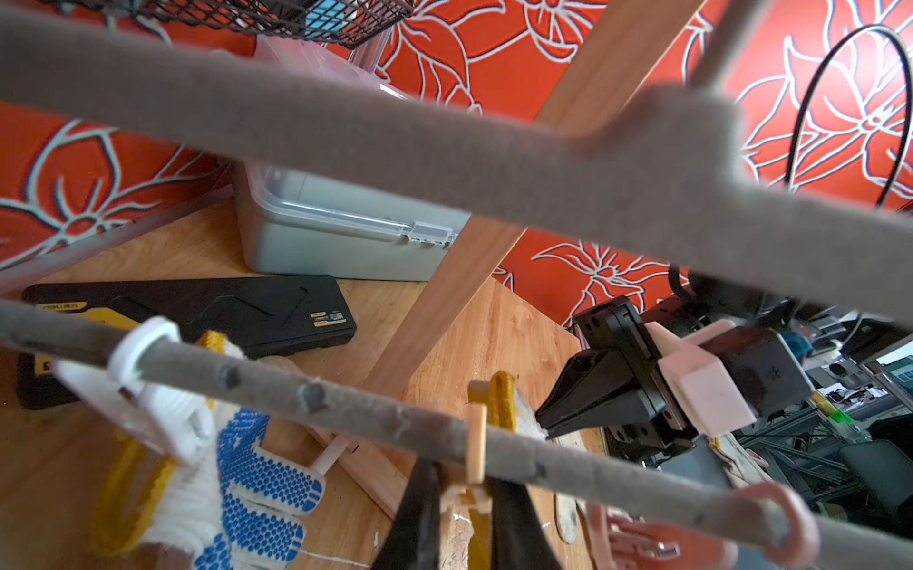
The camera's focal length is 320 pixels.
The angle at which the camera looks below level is 32°.
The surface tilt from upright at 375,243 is 13°.
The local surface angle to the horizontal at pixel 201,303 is 2°.
